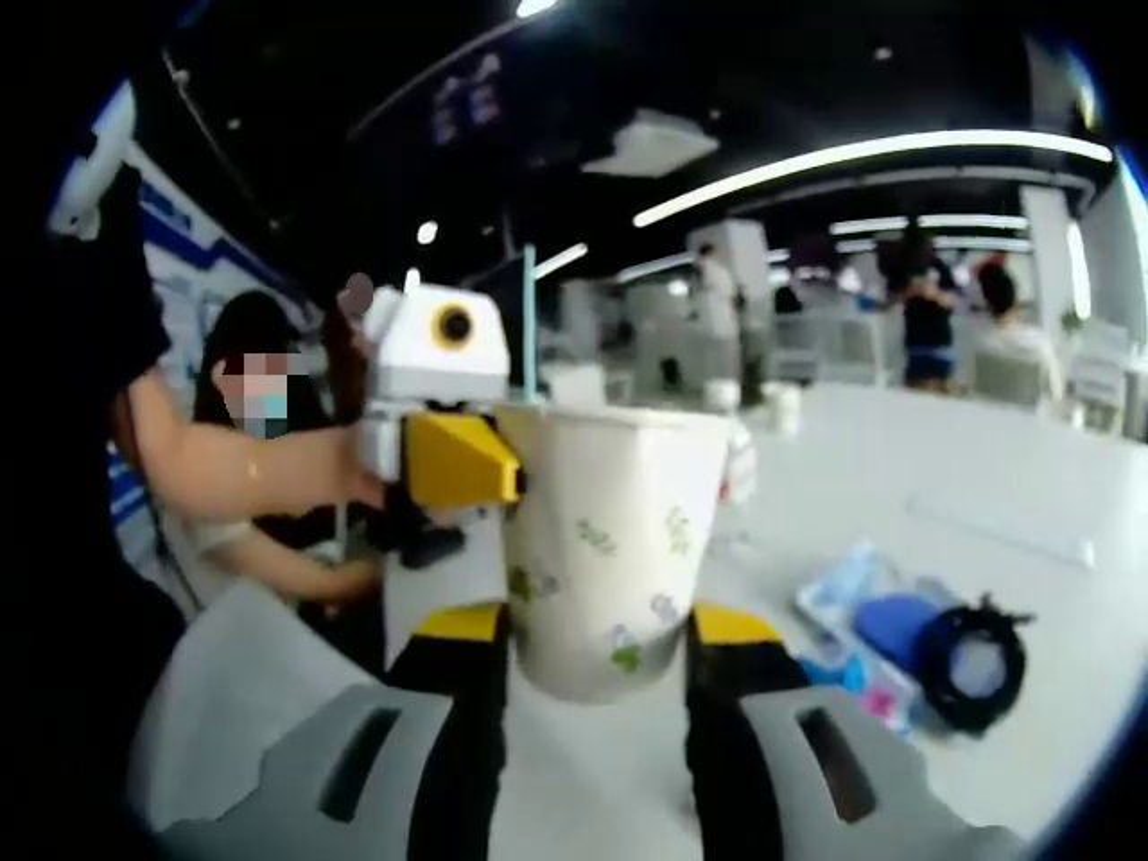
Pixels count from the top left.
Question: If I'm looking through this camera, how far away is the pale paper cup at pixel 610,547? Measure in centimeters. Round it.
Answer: 8

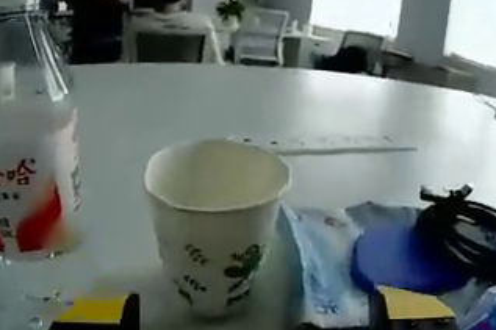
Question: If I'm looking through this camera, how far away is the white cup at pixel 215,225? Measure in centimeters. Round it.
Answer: 13

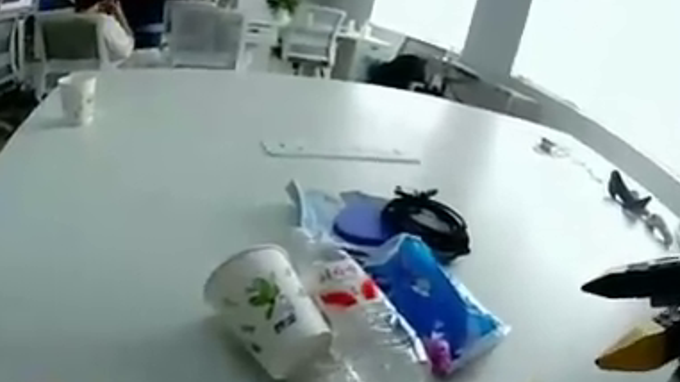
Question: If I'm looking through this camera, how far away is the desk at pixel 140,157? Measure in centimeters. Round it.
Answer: 50

